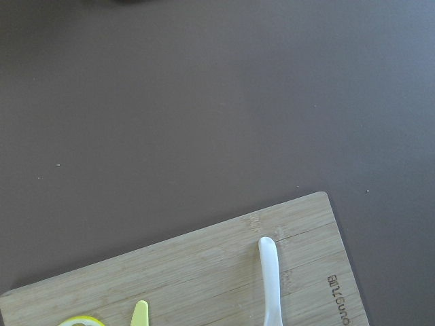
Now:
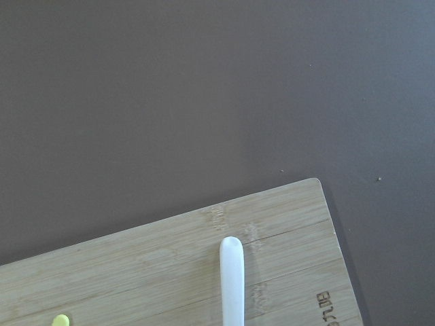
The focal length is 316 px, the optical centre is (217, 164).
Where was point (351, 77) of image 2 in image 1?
[345, 115]
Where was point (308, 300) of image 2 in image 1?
[321, 282]
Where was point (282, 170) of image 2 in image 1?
[298, 186]
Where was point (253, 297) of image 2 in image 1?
[283, 281]
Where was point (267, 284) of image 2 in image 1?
[292, 271]
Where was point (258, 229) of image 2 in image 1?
[284, 231]
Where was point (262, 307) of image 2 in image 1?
[289, 288]
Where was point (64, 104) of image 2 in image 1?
[131, 137]
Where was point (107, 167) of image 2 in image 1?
[166, 186]
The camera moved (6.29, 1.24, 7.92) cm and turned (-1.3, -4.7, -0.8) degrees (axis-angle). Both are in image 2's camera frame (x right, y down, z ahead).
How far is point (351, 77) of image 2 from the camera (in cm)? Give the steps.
Same point in image 1: (345, 115)
Lens distortion: small
Without the rotation = (345, 115) rotated by (1.3, 4.7, 0.8) degrees = (378, 108)
Shift in y = 108 − 77 = 31 px
Pixels from centre = 108 − 164 = -56 px
Depth = (focal length × move down − pixels from centre × move ahead) ÷ shift = (316 × 1.24 − (-56) × 7.92) ÷ 31 = (391.84 − (-443.52)) ÷ 31 = 835.36 ÷ 31 = 26.9 cm
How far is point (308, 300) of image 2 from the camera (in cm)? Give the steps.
Same point in image 1: (321, 282)
Lens distortion: small
Without the rotation = (321, 282) rotated by (1.3, 4.7, 0.8) degrees = (348, 279)
Shift in x = 348 − 308 = 40 px
Pixels from centre = 348 − 217 = 131 px
Depth = (focal length × move right − pixels from centre × move ahead) ÷ shift = (316 × 6.29 − 131 × 7.92) ÷ 40 = (1987.64 − 1037.52) ÷ 40 = 950.12 ÷ 40 = 23.8 cm
